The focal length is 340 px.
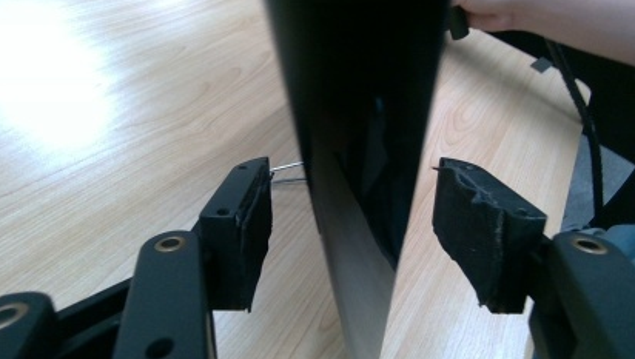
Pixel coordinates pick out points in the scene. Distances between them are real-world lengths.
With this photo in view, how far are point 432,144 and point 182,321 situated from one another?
1.075 ft

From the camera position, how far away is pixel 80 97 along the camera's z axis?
0.290m

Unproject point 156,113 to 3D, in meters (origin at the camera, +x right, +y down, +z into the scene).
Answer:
(-0.142, -0.059, 0.296)

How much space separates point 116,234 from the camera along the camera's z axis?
0.224 meters

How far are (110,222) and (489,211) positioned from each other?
9.35 inches

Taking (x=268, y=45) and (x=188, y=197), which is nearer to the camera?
(x=188, y=197)

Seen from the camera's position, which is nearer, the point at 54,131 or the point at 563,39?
the point at 54,131

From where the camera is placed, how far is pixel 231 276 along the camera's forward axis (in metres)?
0.076

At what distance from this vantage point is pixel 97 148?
26.2 centimetres

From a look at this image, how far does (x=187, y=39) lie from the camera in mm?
371

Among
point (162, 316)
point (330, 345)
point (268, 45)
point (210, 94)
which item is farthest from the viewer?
point (268, 45)

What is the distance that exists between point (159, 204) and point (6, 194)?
97mm

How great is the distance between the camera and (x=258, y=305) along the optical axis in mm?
214

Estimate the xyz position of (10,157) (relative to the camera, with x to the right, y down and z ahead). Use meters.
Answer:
(-0.223, -0.016, 0.243)

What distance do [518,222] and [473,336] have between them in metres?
0.199

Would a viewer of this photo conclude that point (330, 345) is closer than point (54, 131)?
Yes

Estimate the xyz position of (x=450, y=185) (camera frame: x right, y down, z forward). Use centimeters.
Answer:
(3.8, 0.2, 9.4)

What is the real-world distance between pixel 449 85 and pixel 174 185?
341mm

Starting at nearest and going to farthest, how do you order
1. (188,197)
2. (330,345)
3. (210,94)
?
(330,345), (188,197), (210,94)

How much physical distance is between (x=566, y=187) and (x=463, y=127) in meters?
0.123

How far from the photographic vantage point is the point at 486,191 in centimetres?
8.2

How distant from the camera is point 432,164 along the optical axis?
325 millimetres

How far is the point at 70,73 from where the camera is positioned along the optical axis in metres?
0.305
